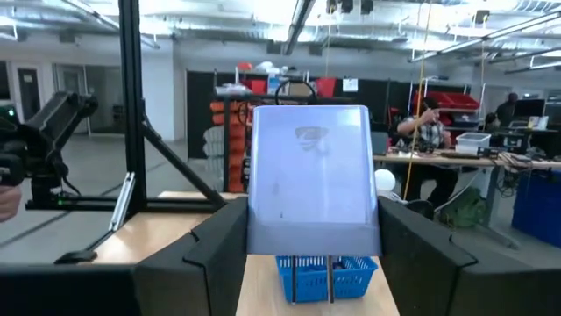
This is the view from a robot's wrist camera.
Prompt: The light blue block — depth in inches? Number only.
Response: 3.6

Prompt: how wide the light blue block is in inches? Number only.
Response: 1.6

